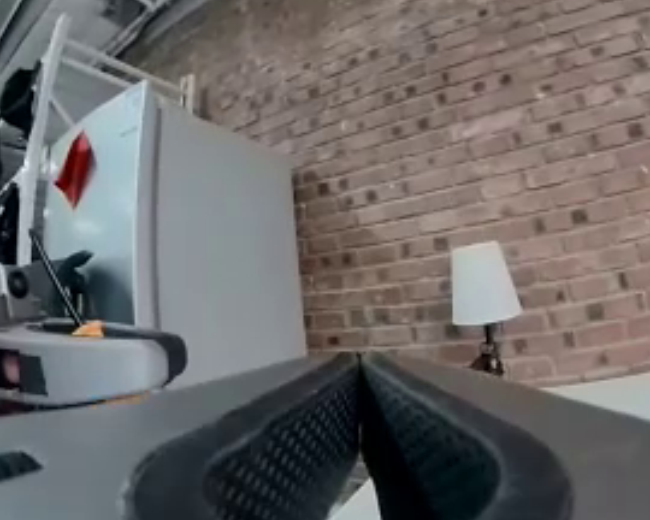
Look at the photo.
further back: the point at x=627, y=32 or the point at x=381, y=25: The point at x=381, y=25
distance camera to the point at x=444, y=256: 39 inches
farther from lens, the point at x=350, y=111 or the point at x=186, y=174: The point at x=350, y=111
the point at x=574, y=253 distance from lens: 32 inches
the point at x=85, y=30 z distance from camera: 67 inches
straight-line distance the point at x=627, y=32 to the point at x=85, y=30: 106 inches
